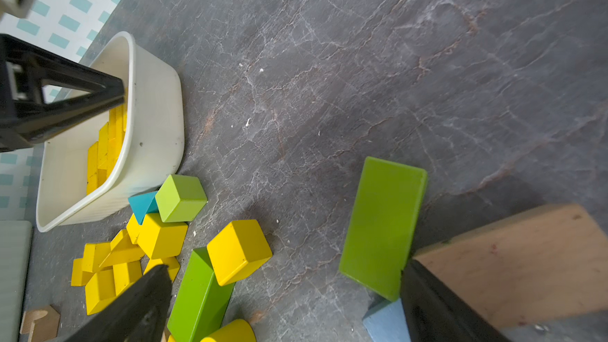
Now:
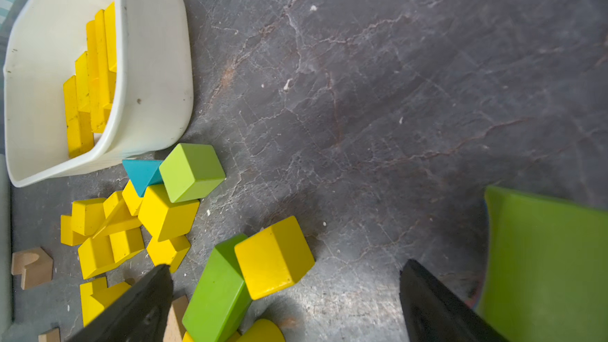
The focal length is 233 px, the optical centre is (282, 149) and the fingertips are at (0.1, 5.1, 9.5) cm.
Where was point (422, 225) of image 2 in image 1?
[340, 206]
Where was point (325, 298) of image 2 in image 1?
[282, 285]
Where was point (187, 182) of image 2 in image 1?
[174, 202]
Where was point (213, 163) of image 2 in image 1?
[197, 188]
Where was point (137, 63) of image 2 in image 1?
[142, 118]
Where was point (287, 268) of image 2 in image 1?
[243, 250]
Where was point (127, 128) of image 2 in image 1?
[131, 165]
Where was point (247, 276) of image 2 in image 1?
[215, 266]
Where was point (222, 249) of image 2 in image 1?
[198, 250]
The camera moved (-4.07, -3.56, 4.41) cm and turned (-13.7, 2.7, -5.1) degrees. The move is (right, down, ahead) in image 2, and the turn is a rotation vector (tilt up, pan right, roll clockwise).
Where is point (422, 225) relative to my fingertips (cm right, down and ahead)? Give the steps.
Match in image 1: (340, 206)
Lens distortion: small
Without the rotation = (340, 206) rotated by (13.7, -2.7, 5.1) degrees = (324, 153)
Disparity in x = 324 - 422 = -98 px
Pixels from centre = 324 - 282 = 42 px
Depth = (focal length × move right - pixels from centre × move ahead) / disparity = (233 × (-4.07) - 42 × 4.41) / (-98) = (-948.31 - 185.22) / (-98) = -1133.53 / (-98) = 11.6 cm
Right of the camera ≈ 7.0 cm
Down from the camera ≈ 3.5 cm
Offset = (right, down, depth) - fingertips = (7.0, 3.5, 11.6) - (0.1, 5.1, 9.5) = (6.9, -1.6, 2.1) cm
Between the fingers? no
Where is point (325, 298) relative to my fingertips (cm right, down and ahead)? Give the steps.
Match in image 1: (282, 285)
Lens distortion: small
Without the rotation = (282, 285) rotated by (13.7, -2.7, 5.1) degrees = (263, 218)
Disparity in y = 218 - 298 = -80 px
Pixels from centre = 218 - 149 = 69 px
Depth = (focal length × move down - pixels from centre × move ahead) / disparity = (233 × (-3.56) - 69 × 4.41) / (-80) = (-829.48 - 304.29) / (-80) = -1133.77 / (-80) = 14.2 cm
Right of the camera ≈ 2.6 cm
Down from the camera ≈ 8.5 cm
Offset = (right, down, depth) - fingertips = (2.6, 8.5, 14.2) - (0.1, 5.1, 9.5) = (2.5, 3.4, 4.7) cm
Between the fingers? no
